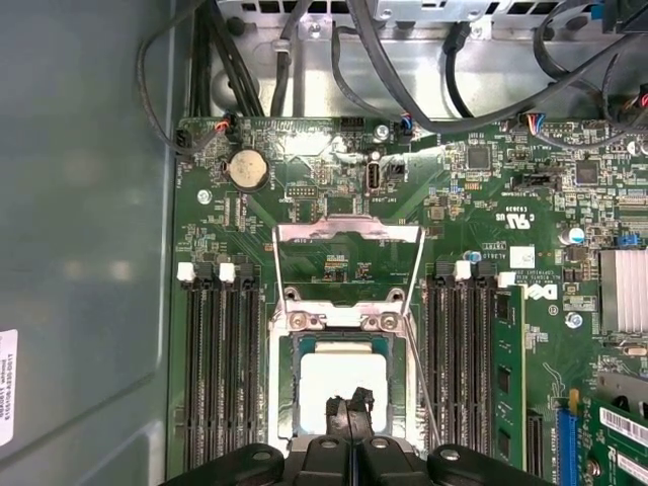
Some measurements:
Work out how far pixel (206, 349) is from the camera's viewpoint. (in inches) 8.2
How far back from the lens is pixel (623, 203) in inches? 8.4
Which one's further back, pixel (517, 308) or pixel (287, 253)? pixel (287, 253)
Work out how far pixel (321, 47) is from the camera's viewpoint. (in inches) 9.2
Measure how far pixel (206, 349) and pixel (190, 447) are from each other. (in inches) 2.0
In three-dimensional space, how far apart are pixel (321, 47) and pixel (369, 140) in inches? 2.7
Depth reading at pixel (190, 447) in inches? 8.1
From the camera, how far is pixel (369, 140) in inches? 8.6
